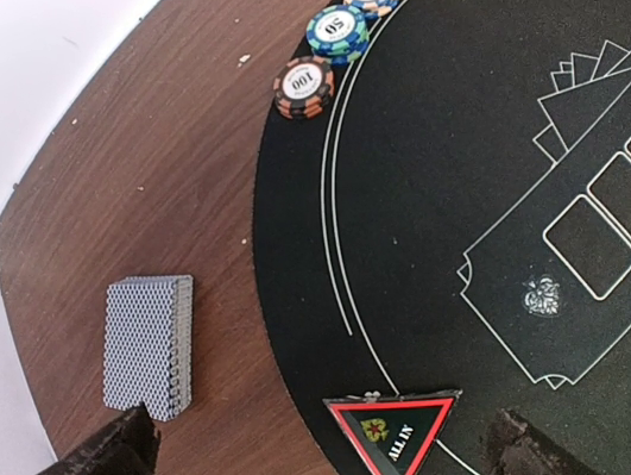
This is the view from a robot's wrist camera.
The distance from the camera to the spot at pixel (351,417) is 0.18m.
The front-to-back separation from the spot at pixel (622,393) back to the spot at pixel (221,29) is 0.15m.
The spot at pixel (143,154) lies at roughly 0.30m from the camera.
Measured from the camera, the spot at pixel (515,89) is 0.20m away.
